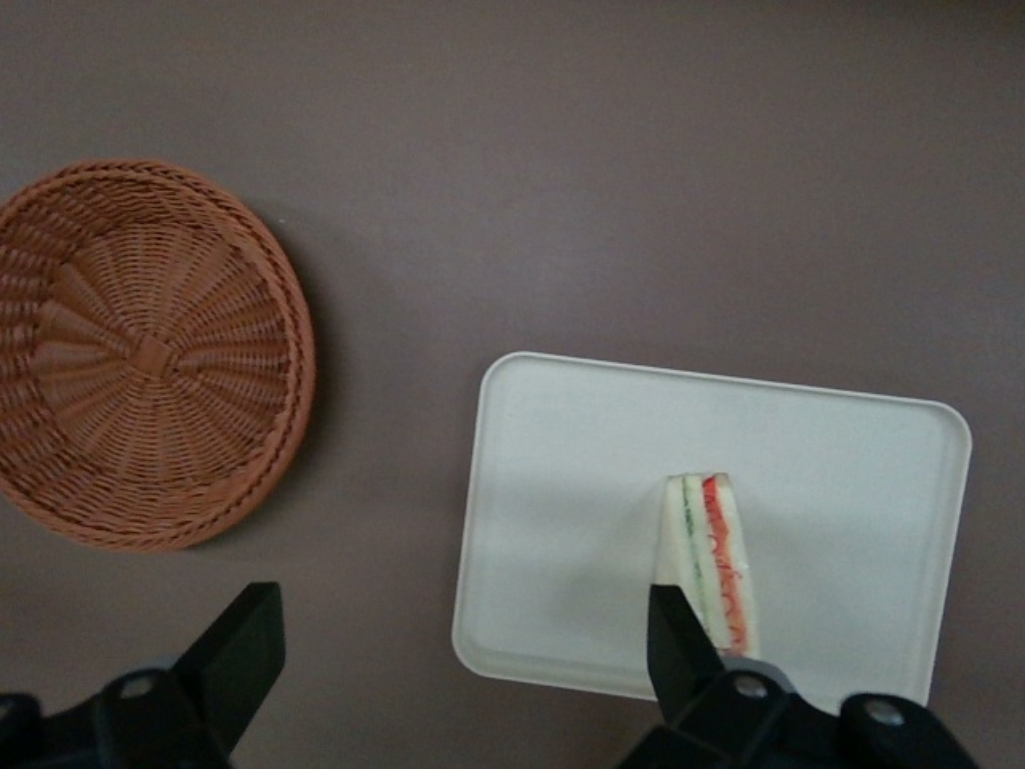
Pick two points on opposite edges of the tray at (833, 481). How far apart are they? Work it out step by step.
True size ~ 37.9 cm
Edge pixels: (466, 511), (950, 570)
Size in the image = sqrt((950 - 466)**2 + (570 - 511)**2) = 488 px
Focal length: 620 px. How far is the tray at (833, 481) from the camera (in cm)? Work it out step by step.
Distance = focal length * true size / size in the image = 620 * 37.9 / 488 = 48.2 cm
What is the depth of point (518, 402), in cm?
49.3
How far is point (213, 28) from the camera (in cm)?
49.3
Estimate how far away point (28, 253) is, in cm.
48.0
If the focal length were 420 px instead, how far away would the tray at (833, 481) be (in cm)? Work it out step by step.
Distance = focal length * true size / size in the image = 420 * 37.9 / 488 = 32.6 cm
